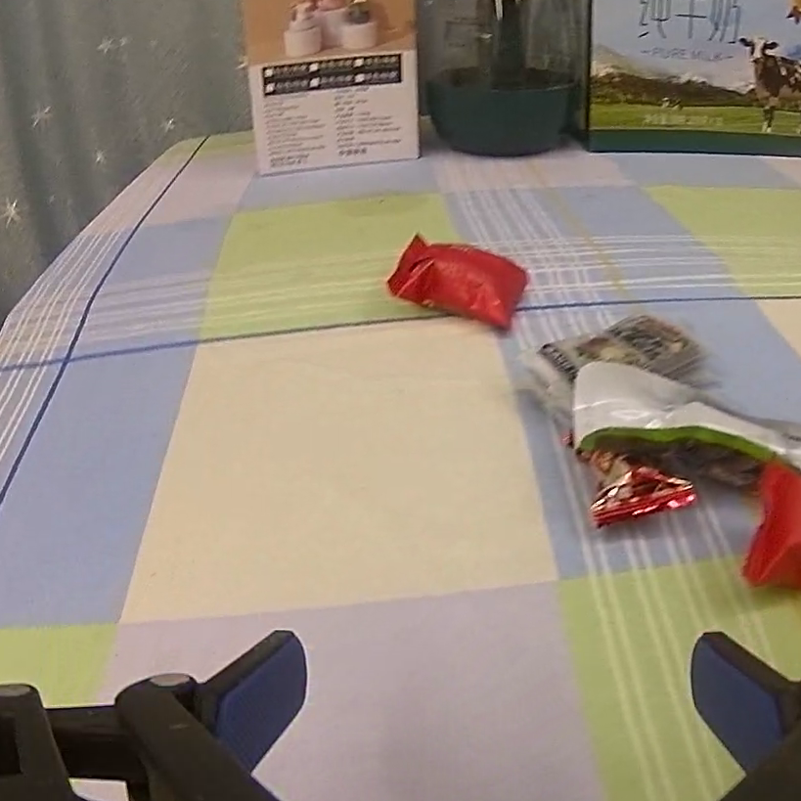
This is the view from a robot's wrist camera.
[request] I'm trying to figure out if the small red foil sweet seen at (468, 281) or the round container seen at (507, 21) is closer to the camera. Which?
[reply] small red foil sweet
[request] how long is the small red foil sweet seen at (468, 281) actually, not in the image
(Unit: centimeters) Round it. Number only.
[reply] 6
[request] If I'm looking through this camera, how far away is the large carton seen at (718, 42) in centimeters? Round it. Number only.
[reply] 53
